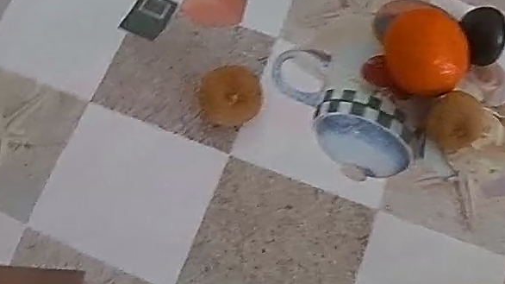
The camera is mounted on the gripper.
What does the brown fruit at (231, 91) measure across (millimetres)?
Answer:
It measures about 26 millimetres.
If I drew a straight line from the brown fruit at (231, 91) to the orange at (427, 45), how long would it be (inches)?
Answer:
Around 3.4 inches, point to point.
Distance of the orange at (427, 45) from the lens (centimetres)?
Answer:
Approximately 20.8 centimetres.
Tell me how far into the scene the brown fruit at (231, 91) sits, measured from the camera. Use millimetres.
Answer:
The camera is 212 millimetres from the brown fruit at (231, 91).
